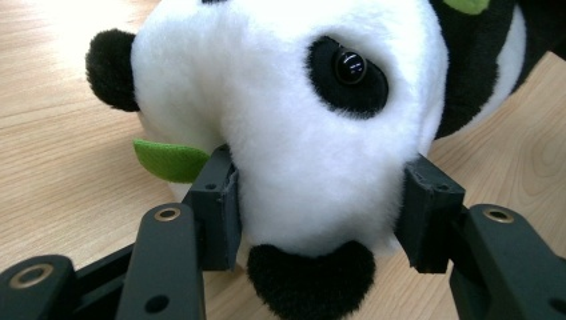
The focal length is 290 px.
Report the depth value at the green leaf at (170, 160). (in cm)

10.3

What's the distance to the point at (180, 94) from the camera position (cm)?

9.2

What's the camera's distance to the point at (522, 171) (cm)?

22.7

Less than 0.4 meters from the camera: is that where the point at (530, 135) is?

Yes

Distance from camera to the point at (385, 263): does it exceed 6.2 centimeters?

Yes

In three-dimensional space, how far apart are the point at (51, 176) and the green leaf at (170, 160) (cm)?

7.3

